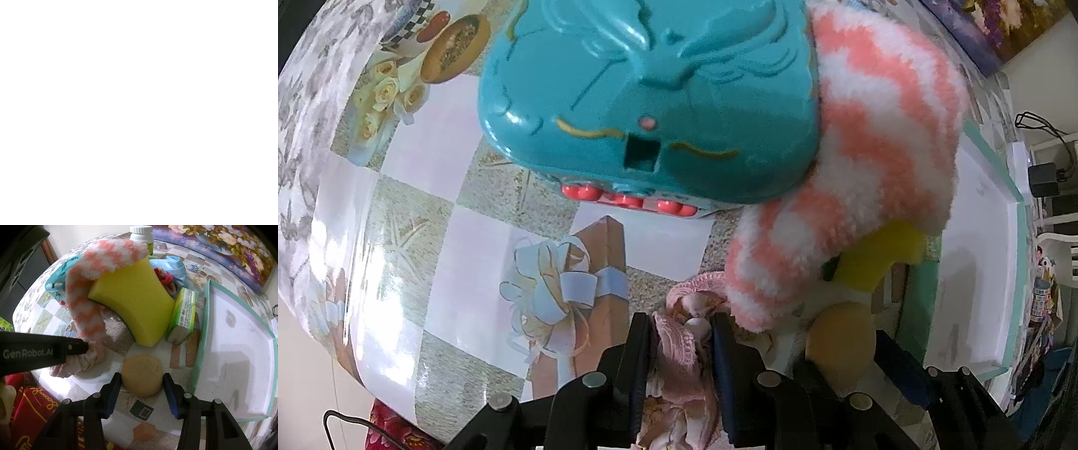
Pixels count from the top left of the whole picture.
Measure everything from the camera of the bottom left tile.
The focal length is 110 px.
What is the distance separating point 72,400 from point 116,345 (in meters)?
0.10

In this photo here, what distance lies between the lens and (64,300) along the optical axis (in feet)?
0.35

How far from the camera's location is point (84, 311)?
87mm

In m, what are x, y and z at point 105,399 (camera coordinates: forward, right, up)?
(0.075, -0.028, -0.042)

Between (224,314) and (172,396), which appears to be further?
(224,314)

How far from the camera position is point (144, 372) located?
0.362ft

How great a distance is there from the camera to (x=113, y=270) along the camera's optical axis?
0.06m

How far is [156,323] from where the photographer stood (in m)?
0.11

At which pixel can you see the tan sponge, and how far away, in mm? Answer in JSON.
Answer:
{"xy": [142, 374], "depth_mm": 109}

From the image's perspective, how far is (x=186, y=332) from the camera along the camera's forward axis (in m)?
0.10

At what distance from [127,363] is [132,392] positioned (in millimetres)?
34

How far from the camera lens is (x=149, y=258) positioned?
0.16m

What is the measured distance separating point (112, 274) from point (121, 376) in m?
0.10

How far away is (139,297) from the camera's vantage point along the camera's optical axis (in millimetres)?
90

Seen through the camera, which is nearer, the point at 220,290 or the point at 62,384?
the point at 62,384

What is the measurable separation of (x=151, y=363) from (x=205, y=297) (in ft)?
0.49

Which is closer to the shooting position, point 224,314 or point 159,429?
point 159,429

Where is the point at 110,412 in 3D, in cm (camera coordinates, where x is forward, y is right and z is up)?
(7.0, -2.4, -5.2)
